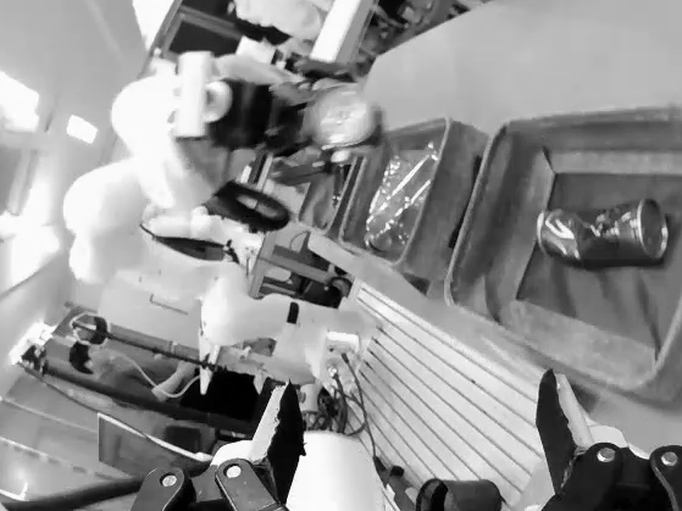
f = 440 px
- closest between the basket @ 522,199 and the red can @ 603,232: the red can
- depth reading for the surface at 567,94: 485 millimetres
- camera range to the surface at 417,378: 831 millimetres
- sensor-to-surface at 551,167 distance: 469 millimetres
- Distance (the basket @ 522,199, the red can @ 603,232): 164 millimetres
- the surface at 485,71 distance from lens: 666 millimetres
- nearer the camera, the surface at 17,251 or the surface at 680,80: the surface at 680,80
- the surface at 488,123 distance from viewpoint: 626 millimetres
